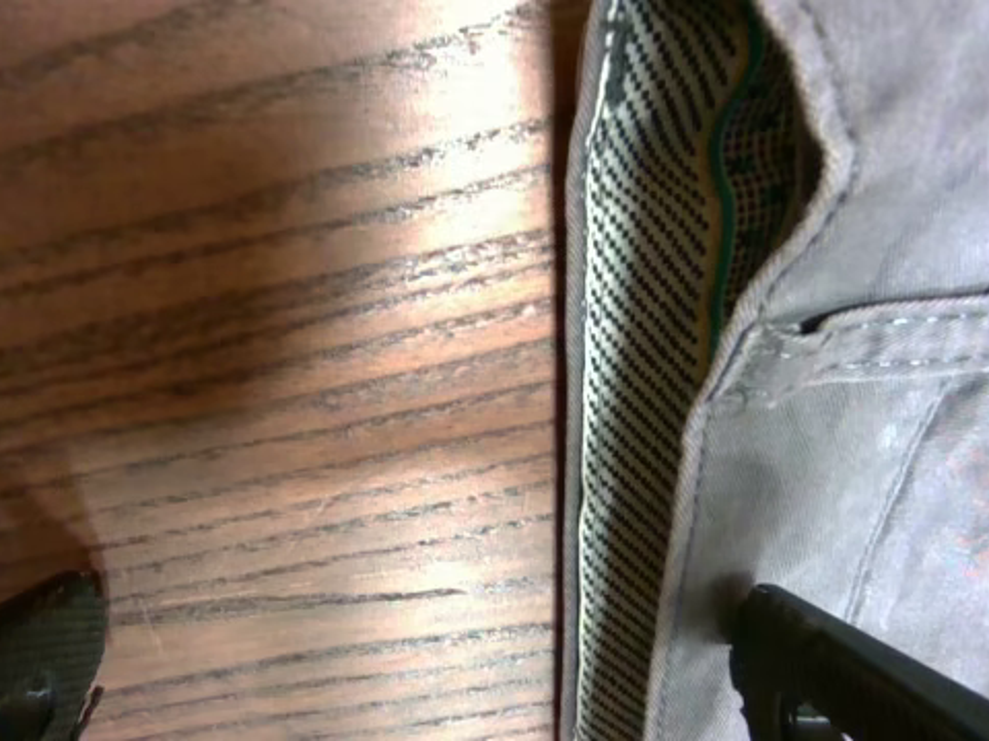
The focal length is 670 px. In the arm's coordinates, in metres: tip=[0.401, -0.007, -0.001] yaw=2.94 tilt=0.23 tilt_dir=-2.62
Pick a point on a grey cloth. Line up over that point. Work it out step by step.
Grey cloth: pixel (878, 490)
Going straight down, the gripper lands at: (404, 572)
Error right in the image ~ 0.073 m
Error up in the image ~ 0.013 m
Image right, in the arm's axes = (cos(yaw), sin(yaw)) = (cos(2.94), sin(2.94)) = (-0.980, 0.200)
Image up, in the arm's axes = (-sin(yaw), cos(yaw)) = (-0.200, -0.980)
Move = error right * image right + error up * image up = 0.073 * (-0.980, 0.200) + 0.013 * (-0.200, -0.980) = (-0.074, 0.002) m
New position = tip + move = (0.401, -0.007) + (-0.074, 0.002) = (0.327, -0.005) m
Distance to move = sqrt((-0.074)**2 + 0.002**2) = 0.074 m
Lined up to begin with (within 0.02 m)? 0.074 >= 0.02, so no
